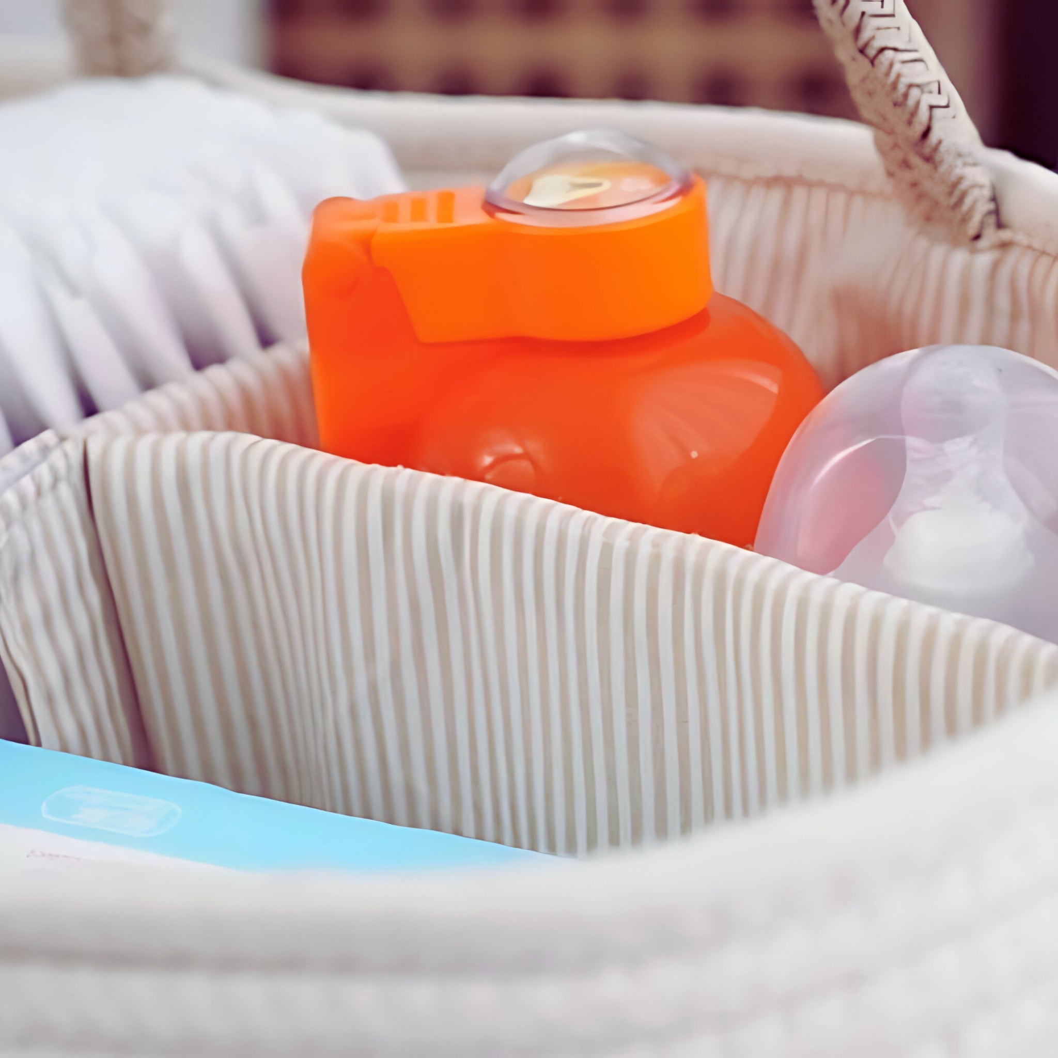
Is it the clear dome cap near <585, 180> or the orange flip-top cap near <528, 267> that's larger? Format: JSON
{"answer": "orange flip-top cap"}
